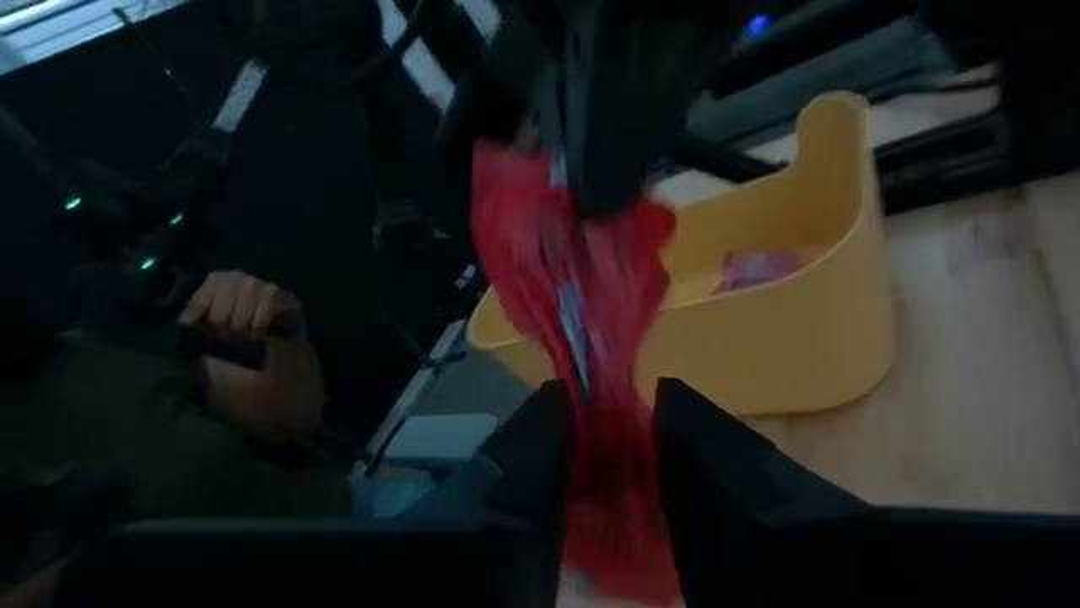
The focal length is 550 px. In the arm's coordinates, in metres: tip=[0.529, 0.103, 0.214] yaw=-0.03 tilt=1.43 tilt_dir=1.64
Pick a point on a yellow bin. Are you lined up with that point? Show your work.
Yellow bin: at (782, 347)
Where the gripper would land, going straight down: (596, 398)
Error right in the image ≈ 0.043 m
Error up in the image ≈ 0.151 m
Image right, in the arm's axes = (cos(yaw), sin(yaw)) = (cos(-0.03), sin(-0.03)) = (1.000, -0.030)
Image up, in the arm's axes = (-sin(yaw), cos(yaw)) = (0.030, 1.000)
Move = error right × image right + error up × image up = 0.043 × (1.000, -0.030) + 0.151 × (0.030, 1.000) = (0.048, 0.150) m
Goal = tip + move = (0.529, 0.103) + (0.048, 0.150) = (0.577, 0.253) m
Length of the move = √(0.048² + 0.150²) = 0.157 m
Lined up (within 0.02 m)? 0.157 ≥ 0.02, so no
